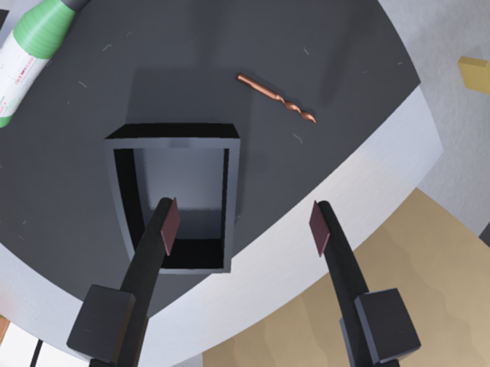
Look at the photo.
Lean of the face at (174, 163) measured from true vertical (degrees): 90 degrees
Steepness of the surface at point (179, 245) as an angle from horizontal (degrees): 90 degrees
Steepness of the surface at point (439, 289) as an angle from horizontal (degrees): 90 degrees
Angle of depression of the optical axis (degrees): 61 degrees
